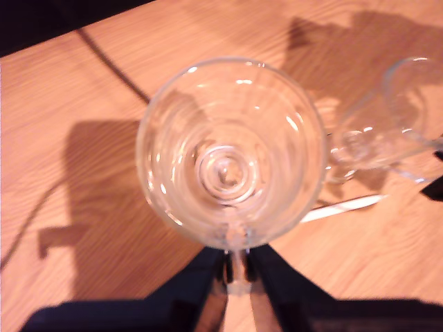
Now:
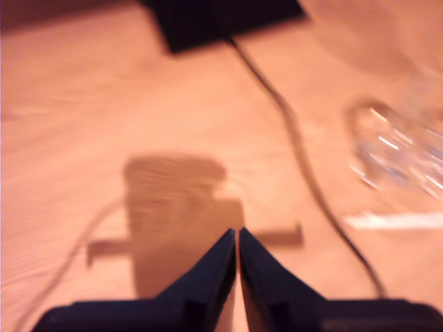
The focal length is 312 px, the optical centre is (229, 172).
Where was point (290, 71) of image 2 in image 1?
[157, 58]
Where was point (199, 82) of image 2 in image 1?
[36, 87]
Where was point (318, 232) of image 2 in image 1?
hidden
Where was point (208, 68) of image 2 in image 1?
[48, 66]
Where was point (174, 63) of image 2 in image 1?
out of view
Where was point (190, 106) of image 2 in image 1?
[28, 121]
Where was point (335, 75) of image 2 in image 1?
[213, 57]
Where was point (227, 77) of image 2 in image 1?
[75, 75]
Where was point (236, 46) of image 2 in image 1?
[83, 33]
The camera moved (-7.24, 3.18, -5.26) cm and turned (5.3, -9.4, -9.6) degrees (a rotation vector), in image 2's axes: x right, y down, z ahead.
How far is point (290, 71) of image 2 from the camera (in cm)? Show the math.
Same point in image 1: (157, 58)
Lens distortion: small
Corrected for the turn = (157, 58) rotated by (-5.3, 9.4, 9.6) degrees = (227, 86)
Parallax in x = 227 - 290 = -63 px
Pixels from centre = 227 - 229 = -2 px
Depth = (focal length * move right - pixels from centre * move ahead) / parallax = (312 * (-7.24) - (-2) * (-5.26)) / (-63) = (-2258.88 - 10.52) / (-63) = -2269.4 / (-63) = 36.0 cm
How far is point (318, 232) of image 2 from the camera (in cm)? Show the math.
Same point in image 1: hidden, so can't triangulate
Estimated depth ~ 30.6 cm
